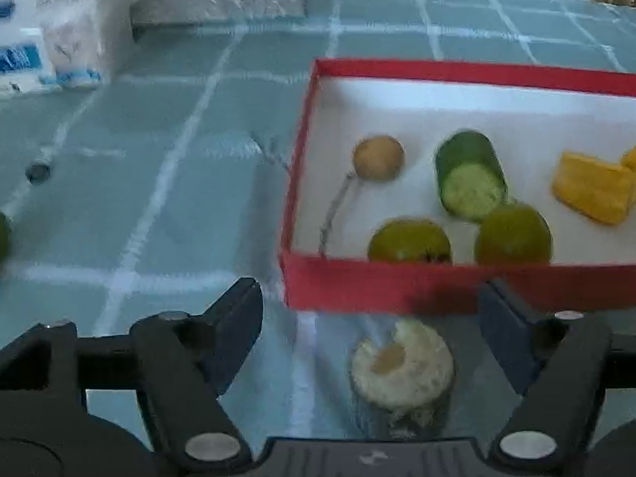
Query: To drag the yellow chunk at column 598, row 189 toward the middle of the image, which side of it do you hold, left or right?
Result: left
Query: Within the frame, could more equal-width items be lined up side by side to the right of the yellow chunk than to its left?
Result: no
